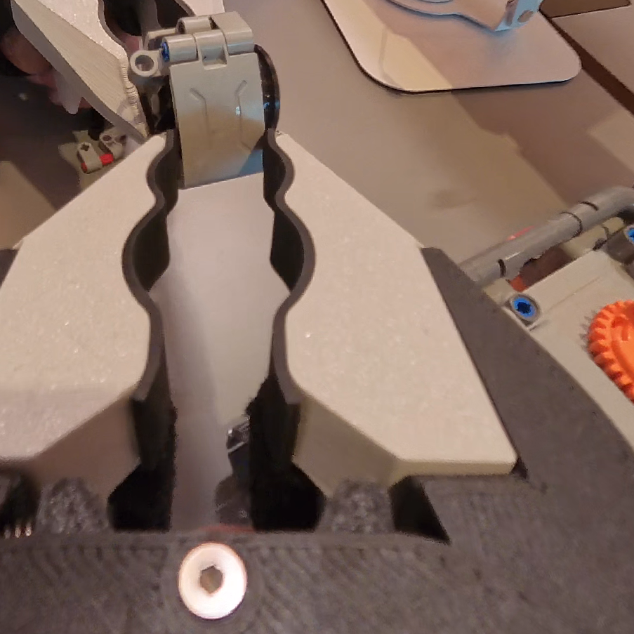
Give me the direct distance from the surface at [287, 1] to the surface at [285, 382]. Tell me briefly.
approx 37 cm
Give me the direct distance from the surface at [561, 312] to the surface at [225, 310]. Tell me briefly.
approx 14 cm
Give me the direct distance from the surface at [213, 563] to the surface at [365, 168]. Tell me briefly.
approx 28 cm
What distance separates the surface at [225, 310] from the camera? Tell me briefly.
Estimated at 25 cm.
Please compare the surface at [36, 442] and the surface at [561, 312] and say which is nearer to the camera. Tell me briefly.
The surface at [36, 442].
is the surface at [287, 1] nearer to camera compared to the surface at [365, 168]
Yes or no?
No.
